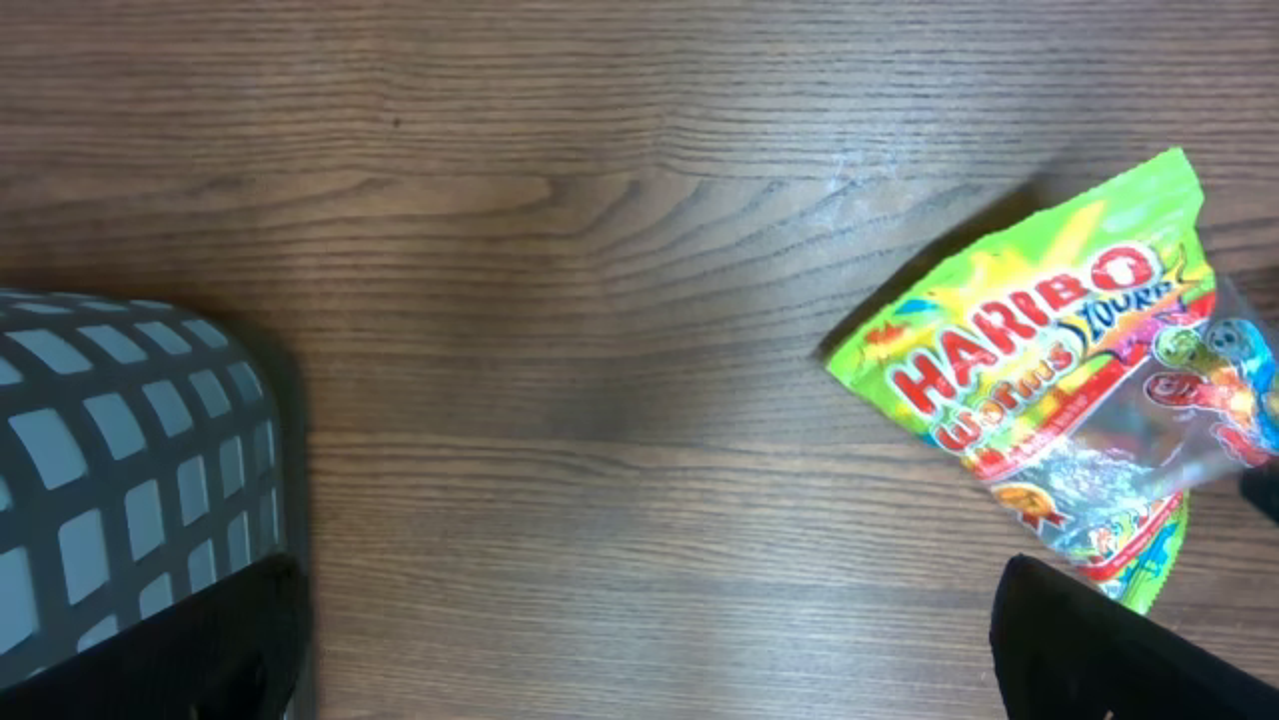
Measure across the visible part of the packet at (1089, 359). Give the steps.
Real size ≈ 12.3 cm
Endpoints: (985, 487), (1194, 232)
Size in the image = √((1194 − 985)² + (487 − 232)²) = 330 px
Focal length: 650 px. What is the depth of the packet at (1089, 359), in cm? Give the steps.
Depth = focal length × real size ÷ size in the image = 650 × 12.3 ÷ 330 = 24.2 cm
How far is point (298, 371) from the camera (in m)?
0.319
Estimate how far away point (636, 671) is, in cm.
33.8
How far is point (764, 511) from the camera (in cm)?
31.4
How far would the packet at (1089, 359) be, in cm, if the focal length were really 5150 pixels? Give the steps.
Depth = focal length × real size ÷ size in the image = 5150 × 12.3 ÷ 330 = 192.0 cm
